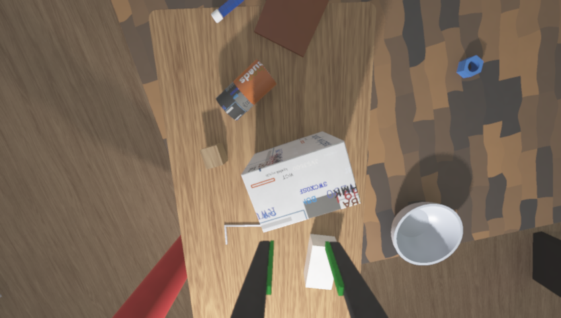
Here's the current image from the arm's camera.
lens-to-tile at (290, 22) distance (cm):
22.7
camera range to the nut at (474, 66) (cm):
23.6
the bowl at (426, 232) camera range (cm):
28.0
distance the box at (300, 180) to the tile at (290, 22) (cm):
17.5
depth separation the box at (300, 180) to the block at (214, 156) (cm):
6.6
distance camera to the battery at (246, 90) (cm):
21.5
